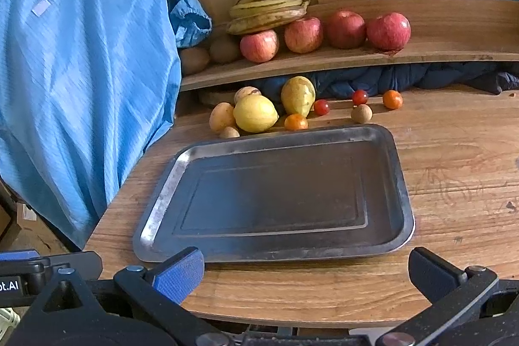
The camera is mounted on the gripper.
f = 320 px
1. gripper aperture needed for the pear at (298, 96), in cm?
I'd say 5.4 centimetres.
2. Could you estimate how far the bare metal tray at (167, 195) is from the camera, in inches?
It's 15.5 inches away.
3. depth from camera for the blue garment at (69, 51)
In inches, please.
About 13.5 inches from the camera.
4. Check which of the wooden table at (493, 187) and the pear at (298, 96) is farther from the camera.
The pear is further away.
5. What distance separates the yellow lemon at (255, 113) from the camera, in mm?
Its depth is about 445 millimetres.
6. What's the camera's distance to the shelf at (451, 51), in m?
About 0.441 metres.
